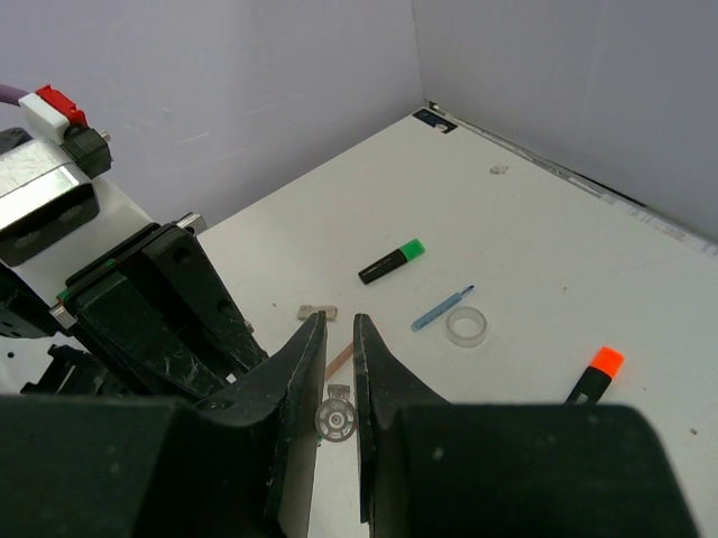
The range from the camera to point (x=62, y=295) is 189 mm.
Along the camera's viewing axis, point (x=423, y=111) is 916 mm out.
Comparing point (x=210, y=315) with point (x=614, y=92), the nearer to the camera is point (x=210, y=315).
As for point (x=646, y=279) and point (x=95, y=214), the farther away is point (x=646, y=279).
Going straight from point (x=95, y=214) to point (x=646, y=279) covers 610 mm.
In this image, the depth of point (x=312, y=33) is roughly 756 mm.
